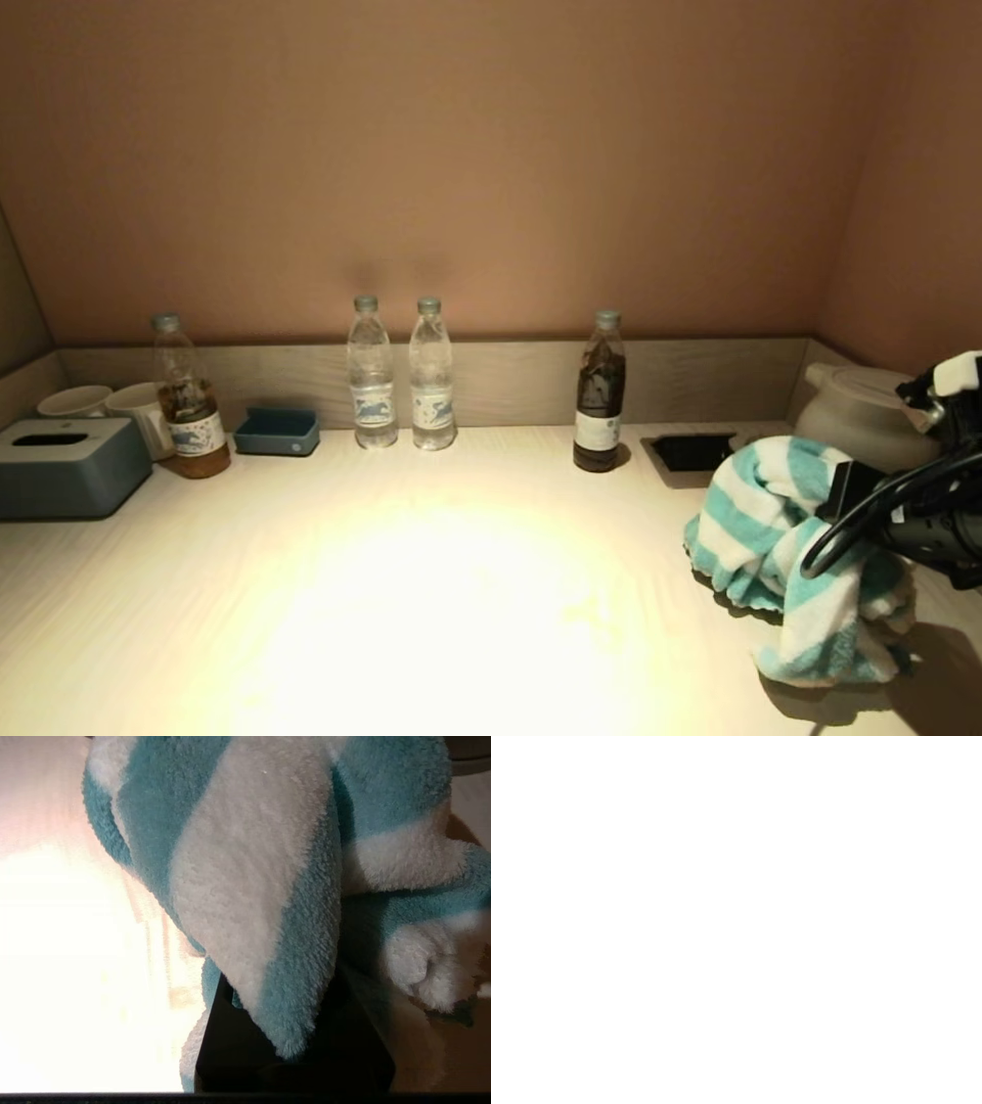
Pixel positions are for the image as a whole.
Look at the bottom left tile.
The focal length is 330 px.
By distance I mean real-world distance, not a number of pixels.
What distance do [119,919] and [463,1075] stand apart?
284 mm

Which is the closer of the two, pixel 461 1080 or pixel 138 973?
pixel 461 1080

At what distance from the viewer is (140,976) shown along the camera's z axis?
0.933ft

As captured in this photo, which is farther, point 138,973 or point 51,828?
point 51,828

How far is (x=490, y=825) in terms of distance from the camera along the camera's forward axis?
0.202 metres

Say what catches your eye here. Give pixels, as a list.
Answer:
- cloth [279,869]

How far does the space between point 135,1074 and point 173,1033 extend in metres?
0.053

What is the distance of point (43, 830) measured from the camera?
1.142 feet

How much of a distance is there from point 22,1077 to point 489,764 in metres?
0.462

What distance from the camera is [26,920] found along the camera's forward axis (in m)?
0.342

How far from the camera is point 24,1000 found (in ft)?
1.084

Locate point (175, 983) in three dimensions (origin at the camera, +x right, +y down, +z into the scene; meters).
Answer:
(-0.058, 0.053, 0.271)

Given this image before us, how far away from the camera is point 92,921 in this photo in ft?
1.018

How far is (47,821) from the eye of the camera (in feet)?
1.141

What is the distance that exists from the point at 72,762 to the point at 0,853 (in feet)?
0.434

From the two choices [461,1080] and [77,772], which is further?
[77,772]

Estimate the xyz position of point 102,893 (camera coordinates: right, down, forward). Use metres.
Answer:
(-0.135, -0.025, 0.310)

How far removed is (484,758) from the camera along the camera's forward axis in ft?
0.638
